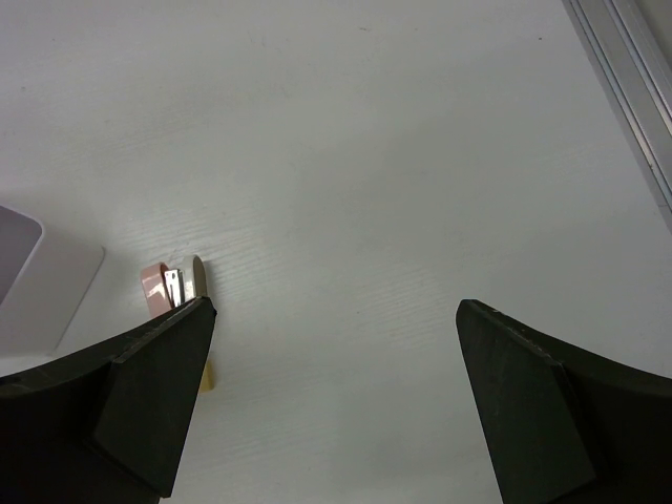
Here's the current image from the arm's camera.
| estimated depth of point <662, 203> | 0.320m |
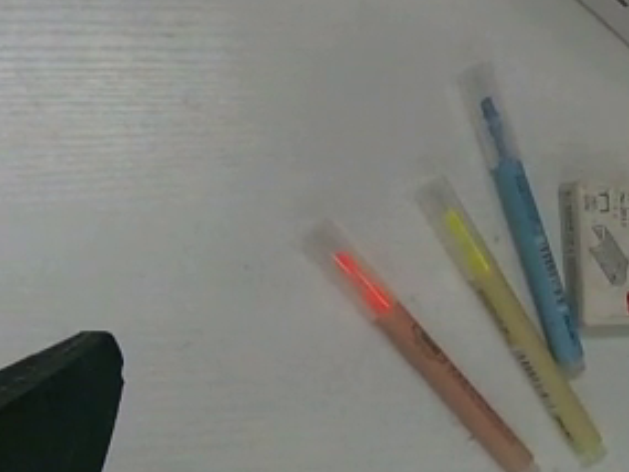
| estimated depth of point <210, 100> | 0.304m |
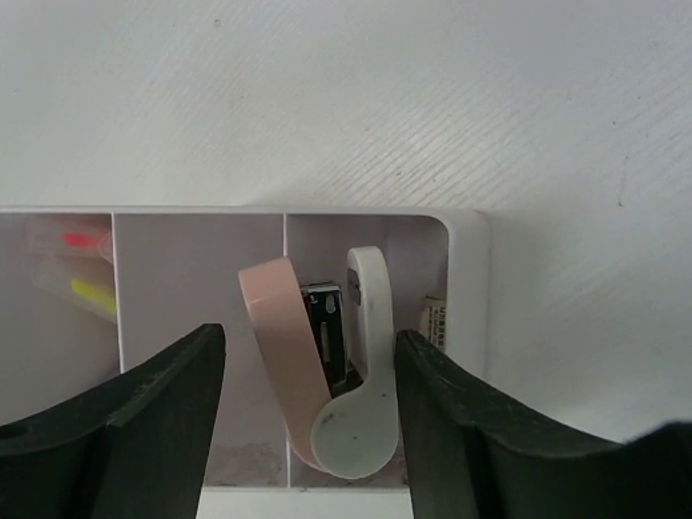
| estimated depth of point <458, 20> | 0.220m |
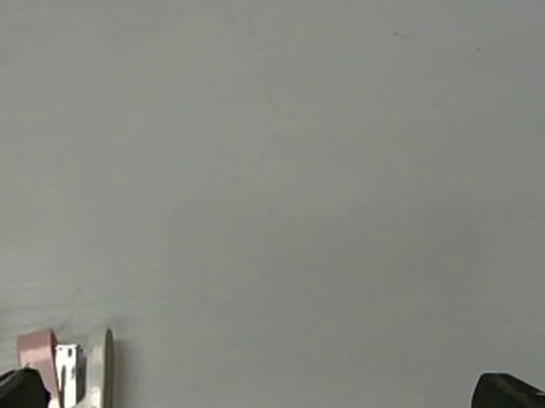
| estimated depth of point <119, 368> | 0.338m |
